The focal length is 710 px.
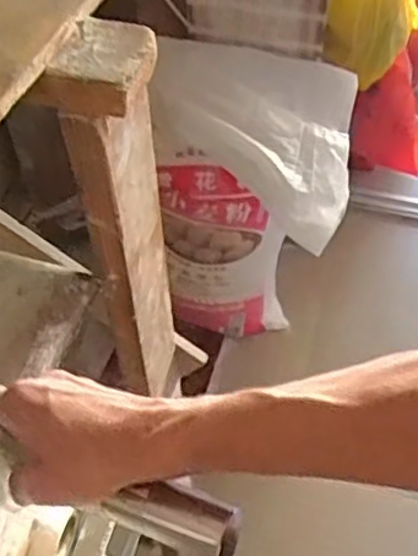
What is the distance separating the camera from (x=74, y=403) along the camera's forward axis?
0.444 m

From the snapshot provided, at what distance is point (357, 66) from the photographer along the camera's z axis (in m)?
1.465

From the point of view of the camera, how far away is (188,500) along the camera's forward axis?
44.7 cm

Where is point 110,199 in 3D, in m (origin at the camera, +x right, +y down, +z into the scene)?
(-0.084, -0.069, 0.608)

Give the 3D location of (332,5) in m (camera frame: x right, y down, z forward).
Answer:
(0.238, -0.525, 1.334)

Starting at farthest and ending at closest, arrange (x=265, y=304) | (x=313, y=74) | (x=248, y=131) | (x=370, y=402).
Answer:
1. (x=265, y=304)
2. (x=313, y=74)
3. (x=248, y=131)
4. (x=370, y=402)

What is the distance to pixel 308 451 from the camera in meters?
0.425

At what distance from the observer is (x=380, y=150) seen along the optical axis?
1624mm

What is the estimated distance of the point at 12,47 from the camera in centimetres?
52.3

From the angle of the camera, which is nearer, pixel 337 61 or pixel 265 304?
pixel 337 61

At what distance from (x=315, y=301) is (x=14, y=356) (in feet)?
3.631

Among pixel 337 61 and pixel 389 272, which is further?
pixel 389 272

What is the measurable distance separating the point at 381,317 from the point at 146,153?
115.4cm

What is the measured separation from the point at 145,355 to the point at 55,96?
342 mm

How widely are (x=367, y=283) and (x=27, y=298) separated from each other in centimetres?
114.5

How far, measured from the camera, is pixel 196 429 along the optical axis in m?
0.418

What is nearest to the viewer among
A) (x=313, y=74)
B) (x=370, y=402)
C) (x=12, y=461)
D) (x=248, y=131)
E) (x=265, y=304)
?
(x=370, y=402)

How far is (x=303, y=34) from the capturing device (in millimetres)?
1364

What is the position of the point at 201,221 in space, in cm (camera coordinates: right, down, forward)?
(-1.4, -11.2, 137.6)

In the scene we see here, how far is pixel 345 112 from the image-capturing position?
143.2 centimetres

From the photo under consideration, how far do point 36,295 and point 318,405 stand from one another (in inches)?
13.70

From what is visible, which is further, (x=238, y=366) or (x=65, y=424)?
(x=238, y=366)

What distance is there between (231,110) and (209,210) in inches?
7.93
